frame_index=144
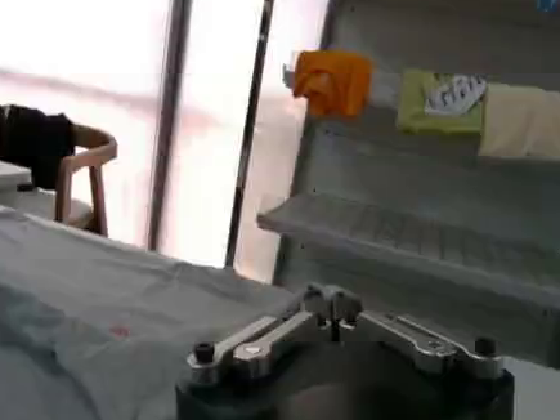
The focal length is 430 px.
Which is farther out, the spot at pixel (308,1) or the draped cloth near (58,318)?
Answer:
the spot at pixel (308,1)
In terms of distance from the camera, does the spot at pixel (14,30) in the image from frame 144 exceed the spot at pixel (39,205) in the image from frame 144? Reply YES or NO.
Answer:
YES
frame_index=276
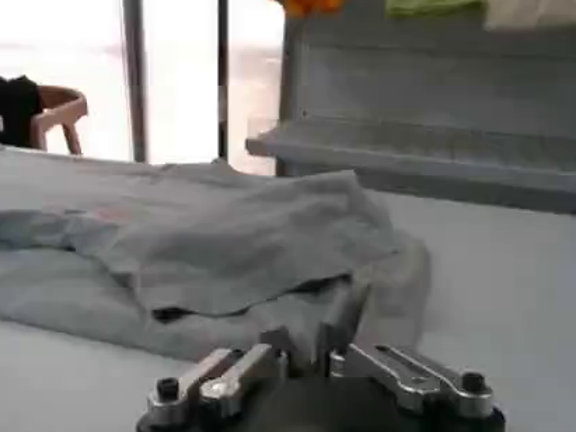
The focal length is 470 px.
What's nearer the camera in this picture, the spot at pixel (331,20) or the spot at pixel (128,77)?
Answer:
the spot at pixel (331,20)
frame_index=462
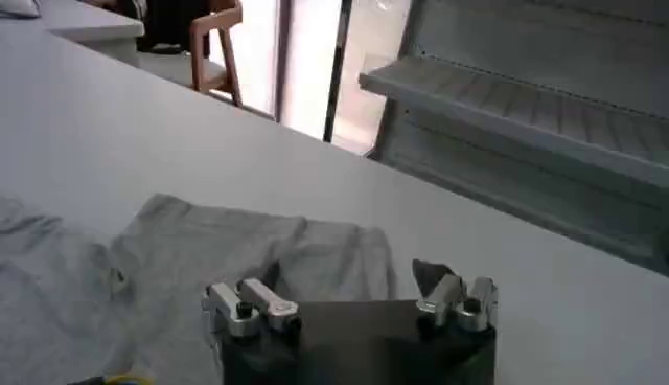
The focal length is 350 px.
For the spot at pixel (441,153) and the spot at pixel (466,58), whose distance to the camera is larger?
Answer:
the spot at pixel (441,153)
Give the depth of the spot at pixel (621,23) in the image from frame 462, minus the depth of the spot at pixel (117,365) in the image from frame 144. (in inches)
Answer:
20.7 inches
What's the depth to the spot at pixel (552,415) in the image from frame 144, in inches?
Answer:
14.5 inches
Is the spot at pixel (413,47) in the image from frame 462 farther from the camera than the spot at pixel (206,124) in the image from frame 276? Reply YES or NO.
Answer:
NO
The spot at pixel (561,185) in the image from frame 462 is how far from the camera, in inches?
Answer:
40.5 inches
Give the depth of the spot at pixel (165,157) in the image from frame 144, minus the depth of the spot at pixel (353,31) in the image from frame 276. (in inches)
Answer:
22.3 inches
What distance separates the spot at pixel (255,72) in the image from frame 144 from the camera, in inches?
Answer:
37.5 inches
